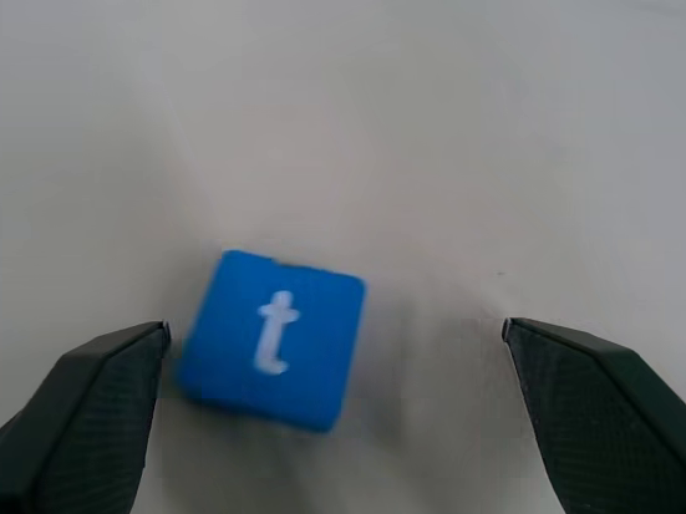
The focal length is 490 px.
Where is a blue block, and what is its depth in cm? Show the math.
Position in the image: (269, 345)
Edge pixels: (196, 322), (351, 357)
Size in pixels = sqrt((351 - 196)^2 + (357 - 322)^2) = 159 px
Physical size: about 3.1 cm
Distance = focal length * physical size / size in pixels = 490 * 3.1 / 159 = 9.6 cm
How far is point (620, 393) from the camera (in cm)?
6.6
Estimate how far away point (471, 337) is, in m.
0.107
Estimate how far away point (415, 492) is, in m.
0.092
